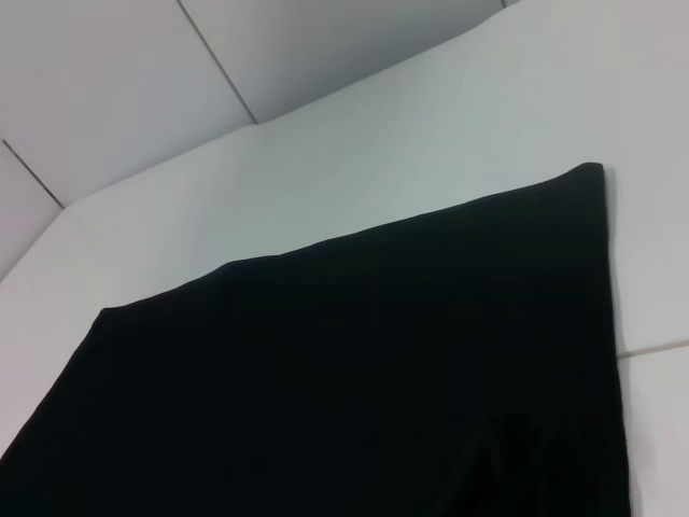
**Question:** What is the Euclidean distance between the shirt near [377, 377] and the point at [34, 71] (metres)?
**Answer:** I get 0.815 metres.

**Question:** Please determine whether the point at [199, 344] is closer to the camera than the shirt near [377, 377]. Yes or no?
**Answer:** no

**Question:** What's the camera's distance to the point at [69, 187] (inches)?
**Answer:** It's 43.6 inches away.

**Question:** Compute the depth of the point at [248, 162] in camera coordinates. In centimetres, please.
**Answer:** It's roughly 86.4 centimetres from the lens.

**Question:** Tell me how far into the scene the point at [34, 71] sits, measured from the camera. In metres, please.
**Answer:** Approximately 0.971 metres.

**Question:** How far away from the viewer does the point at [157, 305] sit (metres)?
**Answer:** 0.660 metres, roughly.

